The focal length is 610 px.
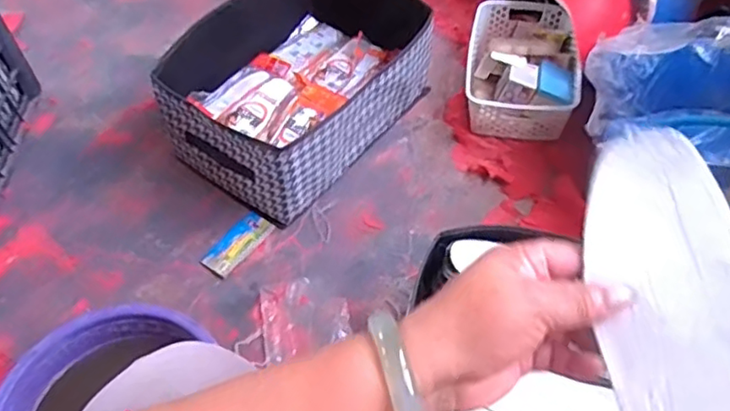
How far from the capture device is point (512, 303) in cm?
29.4

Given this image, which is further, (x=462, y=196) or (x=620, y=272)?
(x=462, y=196)

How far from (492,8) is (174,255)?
2.561 feet

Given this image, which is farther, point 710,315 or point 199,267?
point 199,267

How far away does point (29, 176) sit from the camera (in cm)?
110.1

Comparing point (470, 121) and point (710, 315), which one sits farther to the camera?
point (470, 121)

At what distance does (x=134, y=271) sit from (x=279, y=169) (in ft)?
0.985

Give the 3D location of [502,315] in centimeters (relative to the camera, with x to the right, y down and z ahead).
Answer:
(6.5, 5.3, 29.2)

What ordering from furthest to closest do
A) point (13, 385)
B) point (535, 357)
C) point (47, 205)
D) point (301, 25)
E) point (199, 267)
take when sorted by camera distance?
point (301, 25) > point (47, 205) > point (199, 267) > point (13, 385) > point (535, 357)

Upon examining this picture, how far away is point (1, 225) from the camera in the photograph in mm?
1044

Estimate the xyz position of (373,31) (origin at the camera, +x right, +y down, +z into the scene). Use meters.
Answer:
(0.017, -0.342, 1.206)

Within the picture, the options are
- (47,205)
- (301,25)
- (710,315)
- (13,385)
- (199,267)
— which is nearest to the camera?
(710,315)

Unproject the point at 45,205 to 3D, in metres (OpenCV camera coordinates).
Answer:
(-0.577, -0.001, 1.084)

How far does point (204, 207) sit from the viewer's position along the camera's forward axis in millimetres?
1027

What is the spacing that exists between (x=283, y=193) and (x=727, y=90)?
2.094ft

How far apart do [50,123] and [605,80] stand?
3.250ft

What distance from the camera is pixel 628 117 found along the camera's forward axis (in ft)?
3.097

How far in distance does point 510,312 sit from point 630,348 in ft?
0.248

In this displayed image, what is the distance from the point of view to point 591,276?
1.065ft

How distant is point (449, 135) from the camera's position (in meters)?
1.139

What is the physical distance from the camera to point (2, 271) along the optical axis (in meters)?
0.968

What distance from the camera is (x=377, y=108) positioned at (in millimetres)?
1025

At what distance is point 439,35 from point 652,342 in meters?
1.107
